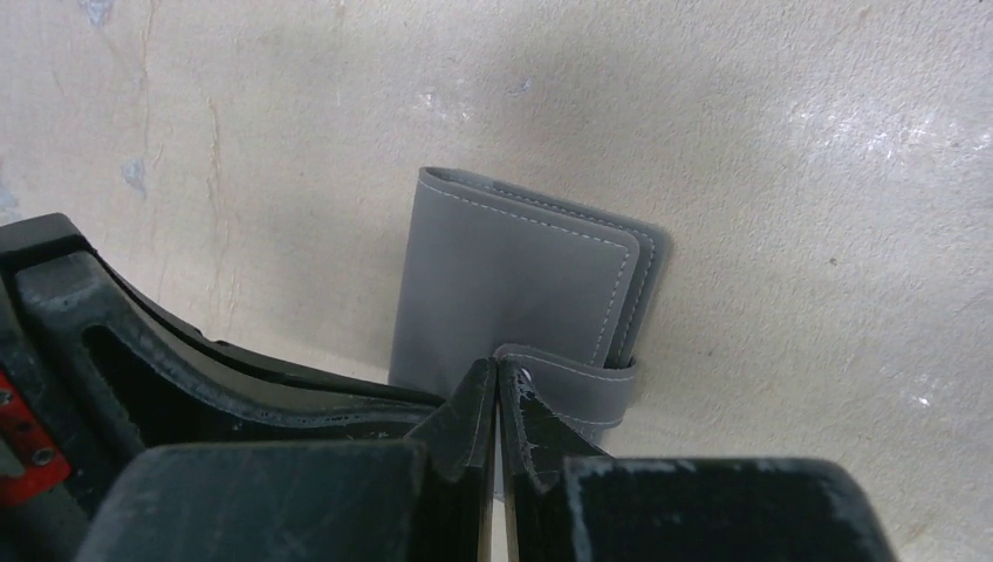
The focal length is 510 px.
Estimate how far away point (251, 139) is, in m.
0.20
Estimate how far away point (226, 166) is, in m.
0.21
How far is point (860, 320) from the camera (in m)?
0.14
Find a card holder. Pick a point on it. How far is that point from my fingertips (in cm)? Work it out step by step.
Where the fingertips would meet: pixel (499, 378), depth ~ 14.8 cm
Card holder: pixel (532, 269), depth ~ 16.0 cm
Forward = object depth - fingertip depth = 16.0 - 14.8 = 1.2 cm
Right of the fingertips ~ 1.0 cm
Down from the fingertips ~ -3.2 cm
Distance = sqrt(forward**2 + right**2 + down**2) = sqrt(1.2**2 + 1.0**2 + (-3.2)**2) = 3.6 cm
